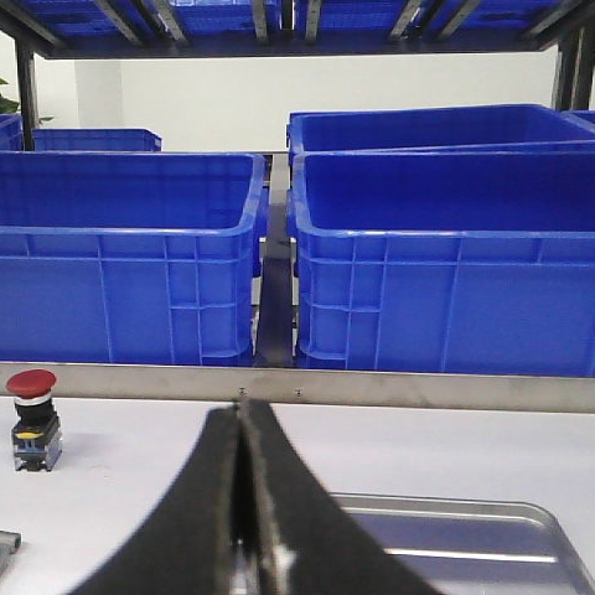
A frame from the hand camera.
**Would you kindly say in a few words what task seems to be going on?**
Unclear; perhaps bin picking or sorting

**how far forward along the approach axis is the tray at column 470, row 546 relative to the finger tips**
0.225 metres along the approach axis.

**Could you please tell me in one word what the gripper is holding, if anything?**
Nothing

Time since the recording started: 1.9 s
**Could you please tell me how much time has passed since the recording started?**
1.9 seconds

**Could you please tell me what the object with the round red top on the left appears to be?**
A push button, likely an emergency stop

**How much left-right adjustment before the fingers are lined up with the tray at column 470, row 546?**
0.155 metres right.

